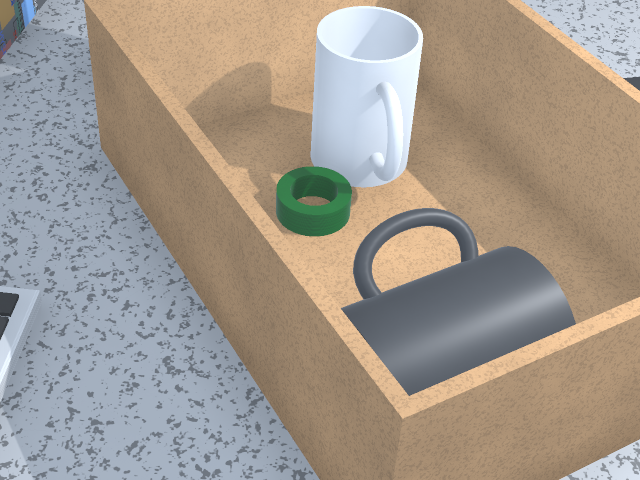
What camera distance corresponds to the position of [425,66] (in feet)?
2.71

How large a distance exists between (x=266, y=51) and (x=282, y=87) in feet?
0.13

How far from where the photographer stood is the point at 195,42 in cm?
74.1

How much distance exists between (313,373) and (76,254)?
0.748 feet

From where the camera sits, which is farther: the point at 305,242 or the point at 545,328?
the point at 305,242

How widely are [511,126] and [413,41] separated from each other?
0.10 meters

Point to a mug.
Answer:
(365, 93)

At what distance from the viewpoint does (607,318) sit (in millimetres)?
498

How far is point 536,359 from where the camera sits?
477 mm

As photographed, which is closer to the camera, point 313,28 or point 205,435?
point 205,435

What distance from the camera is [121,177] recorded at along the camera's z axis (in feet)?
2.44

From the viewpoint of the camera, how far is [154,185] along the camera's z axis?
675 millimetres

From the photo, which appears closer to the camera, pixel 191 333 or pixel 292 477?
pixel 292 477

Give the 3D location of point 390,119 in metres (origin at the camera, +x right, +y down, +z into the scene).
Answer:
(0.044, -0.076, 0.671)

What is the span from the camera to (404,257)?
693mm

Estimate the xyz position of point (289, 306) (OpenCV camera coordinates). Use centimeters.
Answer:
(-1.5, 3.3, 52.7)

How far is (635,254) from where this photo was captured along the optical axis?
0.67 m

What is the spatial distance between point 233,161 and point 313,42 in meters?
0.11
